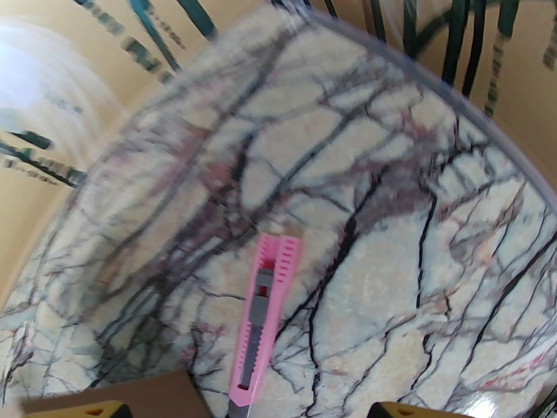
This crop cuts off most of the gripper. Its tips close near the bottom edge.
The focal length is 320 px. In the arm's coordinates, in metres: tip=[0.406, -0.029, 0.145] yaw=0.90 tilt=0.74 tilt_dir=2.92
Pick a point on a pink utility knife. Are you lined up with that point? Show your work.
Pink utility knife: at (258, 322)
Where the gripper would land if lowered vertically: (327, 338)
Error right in the picture ≈ -0.051 m
Error up in the picture ≈ 0.013 m
Picture right, in the arm's axes = (cos(yaw), sin(yaw)) = (cos(0.90), sin(0.90)) = (0.622, 0.783)
Picture up, in the arm's axes = (-sin(yaw), cos(yaw)) = (-0.783, 0.622)
Move = error right × picture right + error up × picture up = -0.051 × (0.622, 0.783) + 0.013 × (-0.783, 0.622) = (-0.042, -0.032) m
Goal = tip + move = (0.406, -0.029) + (-0.042, -0.032) = (0.364, -0.061) m
Distance to move = √((-0.042)² + (-0.032)²) = 0.053 m
Lined up (within 0.02 m)? 0.053 ≥ 0.02, so no
